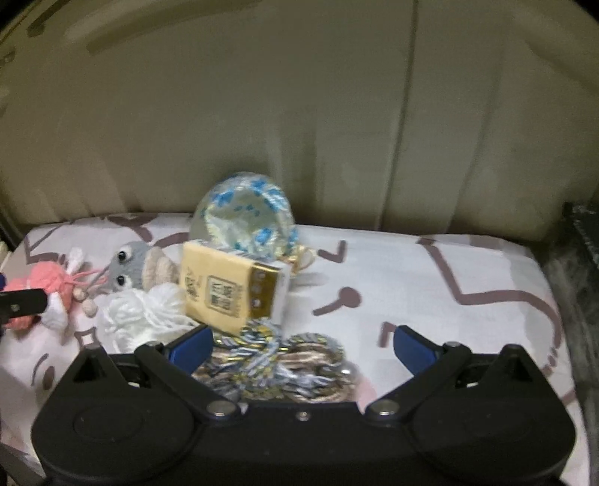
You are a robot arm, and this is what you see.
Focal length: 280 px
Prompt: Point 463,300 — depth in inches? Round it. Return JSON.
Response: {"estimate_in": 8}

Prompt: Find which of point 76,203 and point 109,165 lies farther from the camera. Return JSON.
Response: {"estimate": "point 76,203"}

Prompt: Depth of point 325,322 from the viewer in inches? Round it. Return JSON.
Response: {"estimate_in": 8}

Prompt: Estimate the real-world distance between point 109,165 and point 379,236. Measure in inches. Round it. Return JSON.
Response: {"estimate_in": 11}

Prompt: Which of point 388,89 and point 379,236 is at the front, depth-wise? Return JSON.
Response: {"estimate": "point 388,89"}

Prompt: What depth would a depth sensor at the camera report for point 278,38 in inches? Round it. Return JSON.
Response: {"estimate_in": 5}

